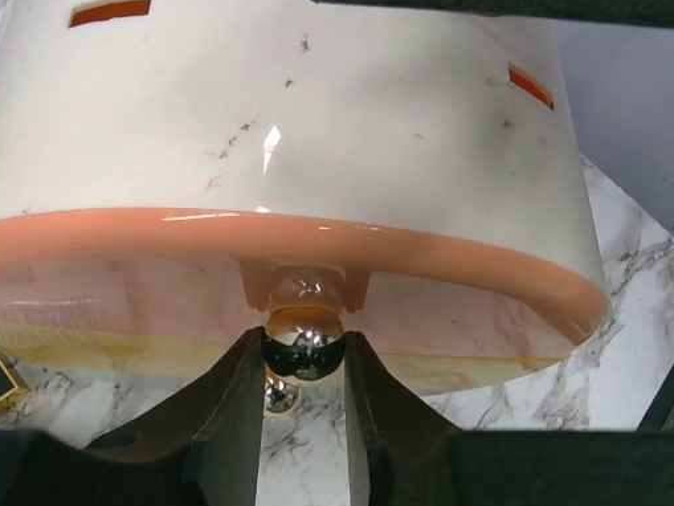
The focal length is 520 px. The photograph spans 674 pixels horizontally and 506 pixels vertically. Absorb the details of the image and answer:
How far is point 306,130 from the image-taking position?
114mm

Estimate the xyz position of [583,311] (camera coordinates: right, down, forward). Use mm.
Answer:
(68, 16, 143)

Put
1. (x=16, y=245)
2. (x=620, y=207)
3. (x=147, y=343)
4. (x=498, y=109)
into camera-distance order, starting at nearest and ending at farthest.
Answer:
(x=16, y=245) → (x=498, y=109) → (x=147, y=343) → (x=620, y=207)

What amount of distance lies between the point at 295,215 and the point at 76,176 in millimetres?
47

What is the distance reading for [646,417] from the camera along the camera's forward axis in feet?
1.30

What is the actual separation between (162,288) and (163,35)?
0.06m

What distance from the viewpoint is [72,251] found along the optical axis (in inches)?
4.31

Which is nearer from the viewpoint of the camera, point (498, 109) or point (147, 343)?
point (498, 109)

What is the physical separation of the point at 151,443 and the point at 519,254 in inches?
3.50

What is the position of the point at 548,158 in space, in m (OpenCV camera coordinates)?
(0.057, -0.025, 0.141)

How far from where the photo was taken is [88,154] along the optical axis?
110 millimetres

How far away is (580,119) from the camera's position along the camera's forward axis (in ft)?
1.58

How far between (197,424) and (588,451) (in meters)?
0.06

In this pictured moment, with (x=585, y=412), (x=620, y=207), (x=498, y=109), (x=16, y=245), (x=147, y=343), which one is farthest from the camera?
(x=620, y=207)

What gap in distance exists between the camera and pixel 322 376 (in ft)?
0.45

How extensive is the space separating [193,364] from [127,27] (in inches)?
5.19

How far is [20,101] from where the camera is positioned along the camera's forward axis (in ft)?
0.41

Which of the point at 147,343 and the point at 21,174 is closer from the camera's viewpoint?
the point at 21,174

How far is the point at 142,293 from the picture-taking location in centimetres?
13.4

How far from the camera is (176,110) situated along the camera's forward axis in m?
0.11

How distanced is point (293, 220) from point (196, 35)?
0.05 metres

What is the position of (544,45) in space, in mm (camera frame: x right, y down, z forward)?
(64, -64, 162)

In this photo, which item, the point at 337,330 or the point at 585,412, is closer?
the point at 337,330
